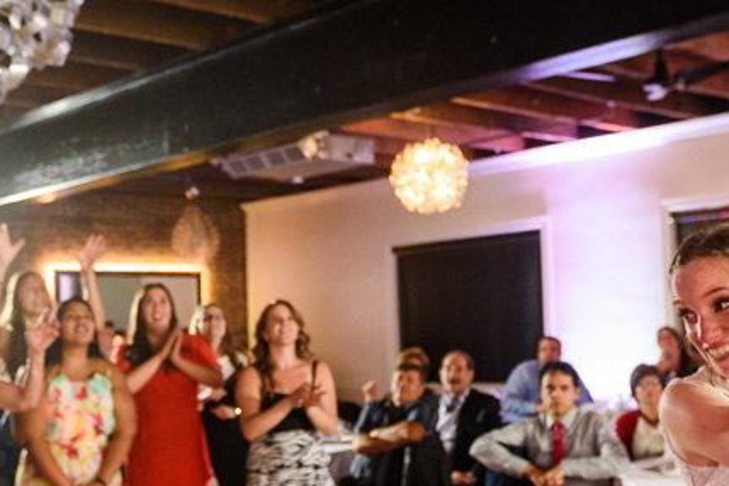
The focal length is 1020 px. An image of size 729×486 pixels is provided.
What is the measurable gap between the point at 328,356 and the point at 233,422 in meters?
5.68

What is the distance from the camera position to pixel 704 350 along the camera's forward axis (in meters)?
1.68

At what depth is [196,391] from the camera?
5153 millimetres

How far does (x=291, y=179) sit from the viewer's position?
36.1 feet

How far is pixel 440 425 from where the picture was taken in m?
6.55

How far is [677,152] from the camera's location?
8.57m

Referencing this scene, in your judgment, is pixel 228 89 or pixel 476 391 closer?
pixel 228 89

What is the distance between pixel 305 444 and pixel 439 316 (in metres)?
5.83

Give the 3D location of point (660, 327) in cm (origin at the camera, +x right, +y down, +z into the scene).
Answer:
(245, 70, 847)

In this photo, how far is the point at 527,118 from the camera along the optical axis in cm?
870

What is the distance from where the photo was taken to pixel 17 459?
5004 mm

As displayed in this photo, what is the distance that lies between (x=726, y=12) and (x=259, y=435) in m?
2.72

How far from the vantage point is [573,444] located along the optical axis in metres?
4.99

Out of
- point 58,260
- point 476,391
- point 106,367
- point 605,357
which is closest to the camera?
point 106,367

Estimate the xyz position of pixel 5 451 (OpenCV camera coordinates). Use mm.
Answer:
(-1761, 1024, 4966)

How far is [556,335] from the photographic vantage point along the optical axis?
364 inches

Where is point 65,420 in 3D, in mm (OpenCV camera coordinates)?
(-1270, 755, 4300)

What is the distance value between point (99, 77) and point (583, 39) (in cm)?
369

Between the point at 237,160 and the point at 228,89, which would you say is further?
the point at 237,160

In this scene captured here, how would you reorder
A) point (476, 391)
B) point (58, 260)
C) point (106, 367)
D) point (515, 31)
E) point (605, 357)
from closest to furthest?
point (515, 31)
point (106, 367)
point (476, 391)
point (605, 357)
point (58, 260)

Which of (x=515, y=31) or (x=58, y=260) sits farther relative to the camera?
(x=58, y=260)

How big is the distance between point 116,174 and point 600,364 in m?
5.07

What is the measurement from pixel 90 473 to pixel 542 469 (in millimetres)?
2156
